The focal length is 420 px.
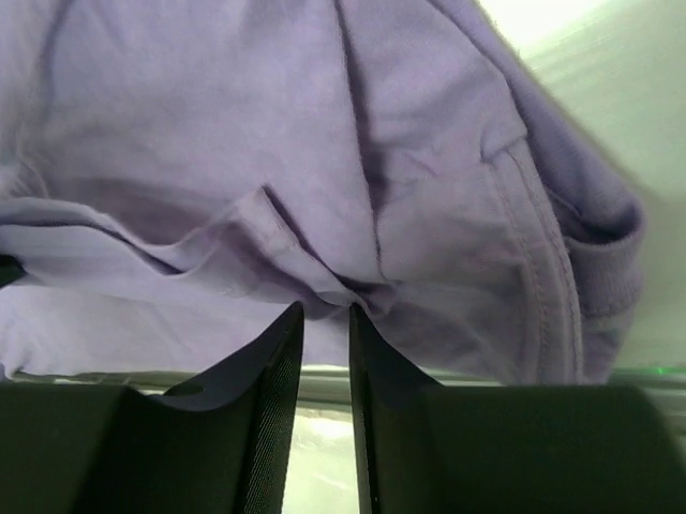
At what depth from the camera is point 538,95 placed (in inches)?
3.49

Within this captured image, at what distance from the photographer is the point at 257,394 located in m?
0.089

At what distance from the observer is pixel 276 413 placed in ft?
0.371

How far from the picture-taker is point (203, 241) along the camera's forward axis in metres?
0.155

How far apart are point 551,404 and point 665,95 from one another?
0.080 metres

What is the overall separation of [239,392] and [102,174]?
13.8 centimetres

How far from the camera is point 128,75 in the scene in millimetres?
134

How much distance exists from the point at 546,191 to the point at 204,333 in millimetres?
175

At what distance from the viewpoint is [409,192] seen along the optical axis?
0.115 m

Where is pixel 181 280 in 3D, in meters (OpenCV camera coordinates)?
(-0.065, 0.007, 0.167)

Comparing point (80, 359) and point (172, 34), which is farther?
point (80, 359)

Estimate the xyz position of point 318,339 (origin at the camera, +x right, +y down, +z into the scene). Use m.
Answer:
(-0.010, 0.031, 0.170)

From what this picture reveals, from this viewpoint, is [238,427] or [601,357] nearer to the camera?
[238,427]

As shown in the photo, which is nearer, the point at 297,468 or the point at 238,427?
the point at 238,427

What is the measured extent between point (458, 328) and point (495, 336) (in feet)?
0.039

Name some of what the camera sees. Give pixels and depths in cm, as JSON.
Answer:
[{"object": "shirt", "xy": [215, 140], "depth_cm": 13.4}]

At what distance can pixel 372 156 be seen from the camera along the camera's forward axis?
114 millimetres

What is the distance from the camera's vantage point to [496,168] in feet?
0.322
